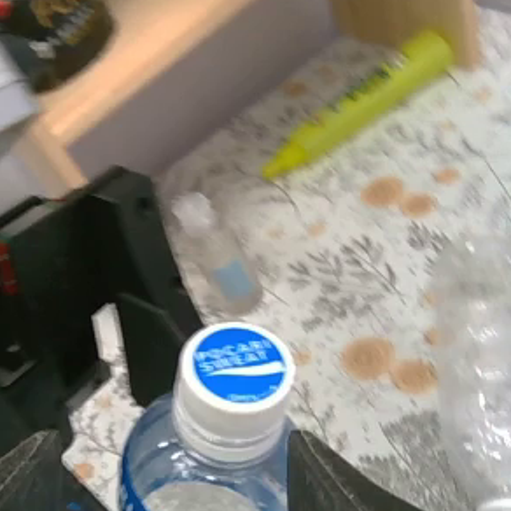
If a laser pointer's dot moved from the white cap at (235,378) to the bottle at (496,403) on a screen displaying this picture, would it travel right or left?
=> right
If the arm must approach the bottle at (496,403) from the side without crossing over the white cap at (235,378) in the image, should it come from the left or right?
=> right
With a depth crop keeping only points closer than some threshold, which of the bottle at (496,403) or the white cap at (235,378) could be kept while the other is removed?
=> the white cap
